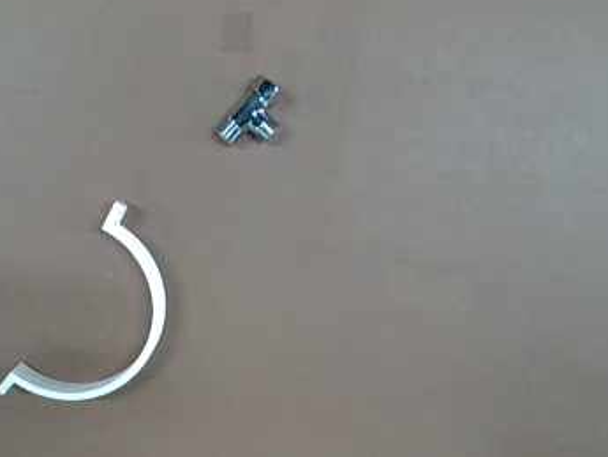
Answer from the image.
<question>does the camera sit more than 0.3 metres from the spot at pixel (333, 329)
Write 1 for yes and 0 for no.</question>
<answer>1</answer>
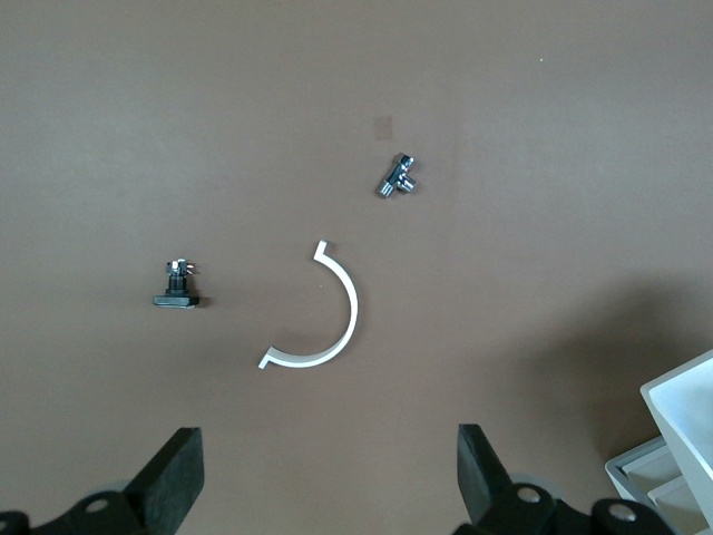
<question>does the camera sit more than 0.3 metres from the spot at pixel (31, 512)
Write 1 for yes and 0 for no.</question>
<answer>1</answer>
